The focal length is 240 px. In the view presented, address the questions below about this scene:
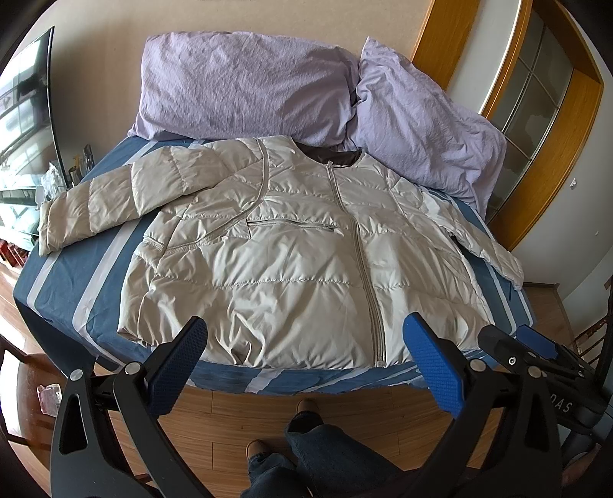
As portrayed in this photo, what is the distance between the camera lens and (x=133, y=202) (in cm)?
29.8

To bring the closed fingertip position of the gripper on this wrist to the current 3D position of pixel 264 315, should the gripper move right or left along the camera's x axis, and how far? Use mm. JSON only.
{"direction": "left", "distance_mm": 40}

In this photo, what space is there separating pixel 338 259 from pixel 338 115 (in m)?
0.441

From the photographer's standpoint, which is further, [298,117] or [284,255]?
[298,117]

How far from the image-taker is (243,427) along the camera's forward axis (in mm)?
707

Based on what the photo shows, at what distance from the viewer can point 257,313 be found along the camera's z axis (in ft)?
0.728

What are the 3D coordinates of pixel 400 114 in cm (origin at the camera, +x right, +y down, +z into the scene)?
(24.5, -34.9, 50.9)

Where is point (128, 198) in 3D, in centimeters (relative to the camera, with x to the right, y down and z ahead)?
(-28.7, -8.2, 29.9)

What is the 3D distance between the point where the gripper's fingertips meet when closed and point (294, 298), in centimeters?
10.9

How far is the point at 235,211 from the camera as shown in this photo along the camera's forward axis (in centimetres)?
32.3

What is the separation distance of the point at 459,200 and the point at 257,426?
1.087 metres

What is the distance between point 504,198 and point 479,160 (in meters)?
1.280

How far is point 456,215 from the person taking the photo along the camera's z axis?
0.451 metres

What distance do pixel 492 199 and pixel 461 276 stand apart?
1.590 metres

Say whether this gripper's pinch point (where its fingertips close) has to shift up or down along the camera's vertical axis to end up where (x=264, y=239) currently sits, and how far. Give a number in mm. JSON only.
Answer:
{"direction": "up", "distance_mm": 46}

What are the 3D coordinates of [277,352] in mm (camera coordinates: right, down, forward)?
(-25, 91, 197)

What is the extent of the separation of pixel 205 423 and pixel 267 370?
0.780m

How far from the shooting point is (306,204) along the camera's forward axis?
35.2cm

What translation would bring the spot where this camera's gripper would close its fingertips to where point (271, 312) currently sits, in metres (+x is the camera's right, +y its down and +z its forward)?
(-0.033, 0.026, 0.093)

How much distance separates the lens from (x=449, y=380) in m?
0.064

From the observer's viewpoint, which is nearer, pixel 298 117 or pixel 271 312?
pixel 271 312

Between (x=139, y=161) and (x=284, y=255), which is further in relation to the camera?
(x=139, y=161)

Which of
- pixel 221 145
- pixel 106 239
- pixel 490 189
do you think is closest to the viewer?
pixel 106 239

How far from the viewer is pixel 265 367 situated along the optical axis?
0.643 ft

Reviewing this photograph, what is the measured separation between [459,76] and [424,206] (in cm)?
52.6

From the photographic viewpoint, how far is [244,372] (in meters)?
0.252

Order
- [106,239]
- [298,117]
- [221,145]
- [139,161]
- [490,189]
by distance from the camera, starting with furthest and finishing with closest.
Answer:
[490,189] > [298,117] > [221,145] > [139,161] > [106,239]
